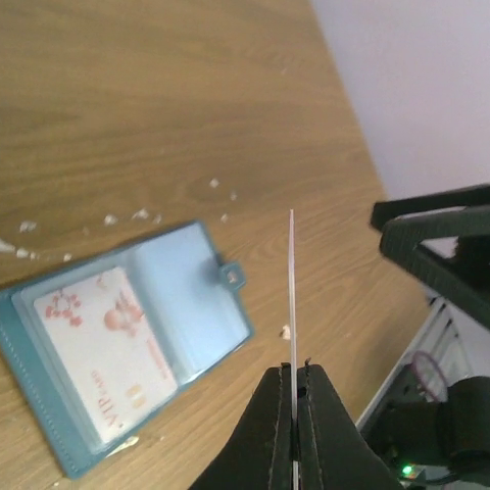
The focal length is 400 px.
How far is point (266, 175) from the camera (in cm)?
40.7
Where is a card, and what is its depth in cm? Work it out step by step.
Pixel: (94, 321)
Edge pixels: (75, 283), (143, 418)
Size in the image = sqrt((143 - 75)**2 + (418 - 283)**2) = 151 px
Actual size ~ 8.7 cm
Depth = focal length * actual size / size in the image = 400 * 8.7 / 151 = 23.0 cm
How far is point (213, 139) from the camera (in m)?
0.36
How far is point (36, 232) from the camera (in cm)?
22.6
